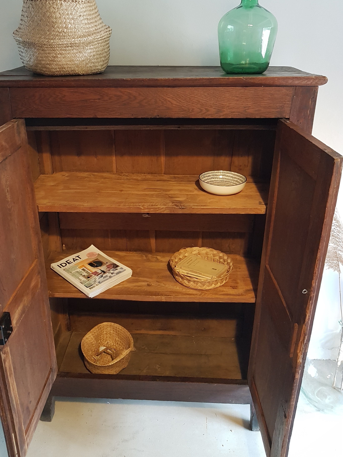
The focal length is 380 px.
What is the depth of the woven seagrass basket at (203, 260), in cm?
156.7
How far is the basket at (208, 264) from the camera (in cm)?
156.7
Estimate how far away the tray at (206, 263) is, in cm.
156.7
